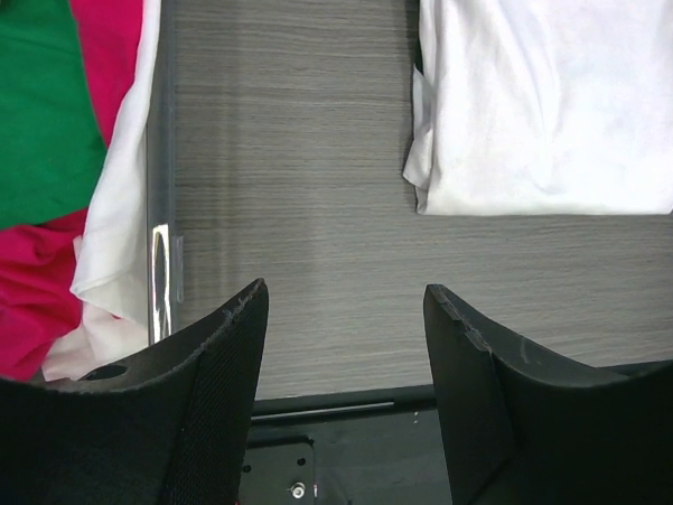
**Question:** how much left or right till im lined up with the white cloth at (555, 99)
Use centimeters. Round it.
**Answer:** Approximately 15 cm to the right.

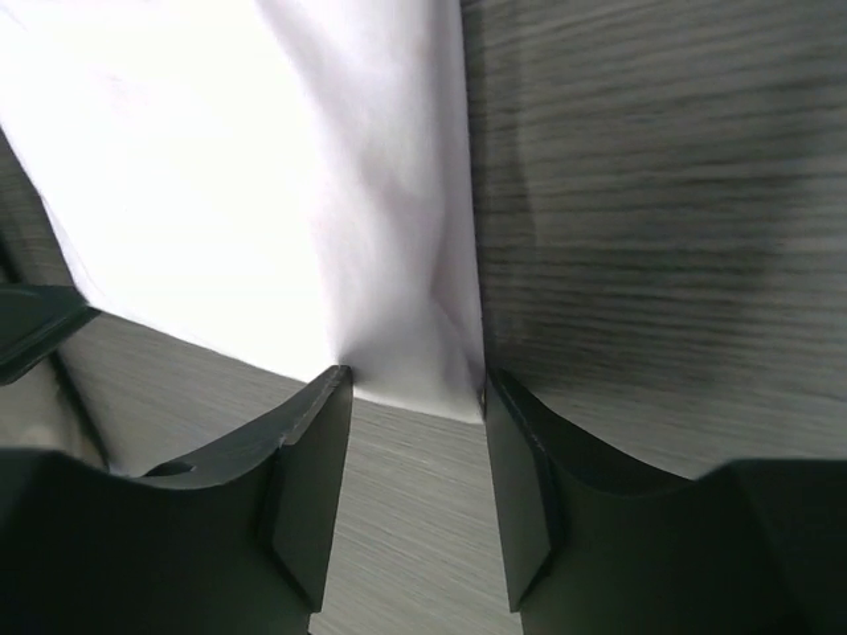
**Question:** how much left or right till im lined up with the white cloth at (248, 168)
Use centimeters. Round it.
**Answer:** Approximately 5 cm to the left.

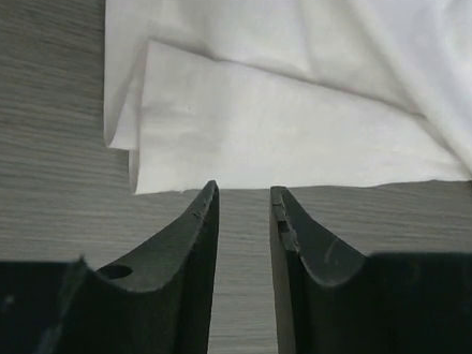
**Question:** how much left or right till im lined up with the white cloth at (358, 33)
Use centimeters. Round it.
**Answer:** Approximately 6 cm to the right.

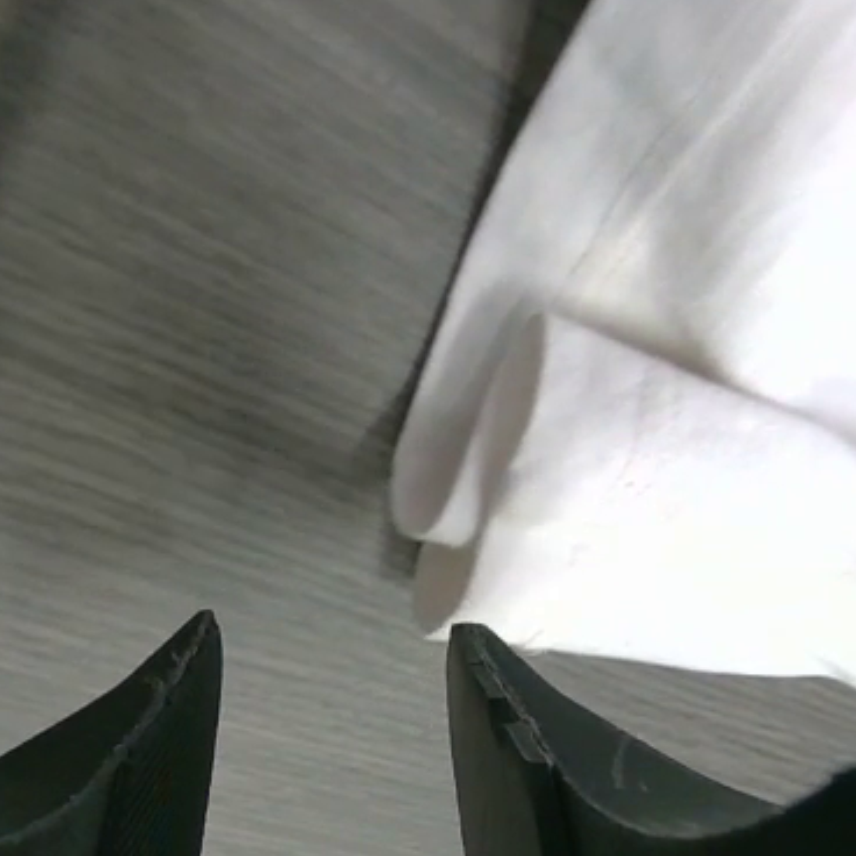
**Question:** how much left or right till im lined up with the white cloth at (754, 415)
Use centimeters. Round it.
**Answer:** Approximately 7 cm to the right.

